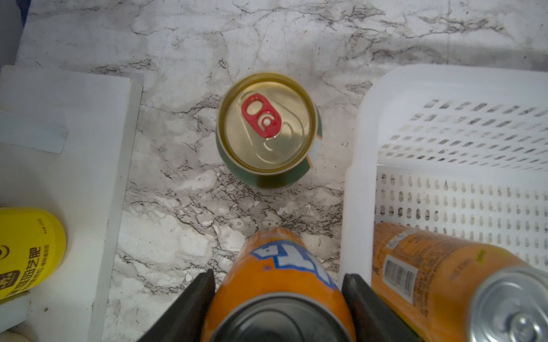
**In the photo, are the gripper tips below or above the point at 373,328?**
The gripper tips appear above the point at 373,328 in the photo.

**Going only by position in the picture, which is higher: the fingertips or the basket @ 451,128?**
In the picture, the basket @ 451,128 appears higher than the fingertips.

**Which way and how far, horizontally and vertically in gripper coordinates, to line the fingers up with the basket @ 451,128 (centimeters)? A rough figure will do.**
You'd move 13 centimeters right and 5 centimeters up.

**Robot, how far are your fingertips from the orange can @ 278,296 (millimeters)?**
Something like 32 millimeters.

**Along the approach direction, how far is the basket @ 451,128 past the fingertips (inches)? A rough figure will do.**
Something like 3 inches.

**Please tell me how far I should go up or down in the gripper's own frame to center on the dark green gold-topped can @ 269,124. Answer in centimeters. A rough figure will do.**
It's 6 centimeters up.

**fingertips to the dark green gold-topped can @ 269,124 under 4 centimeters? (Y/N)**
N.

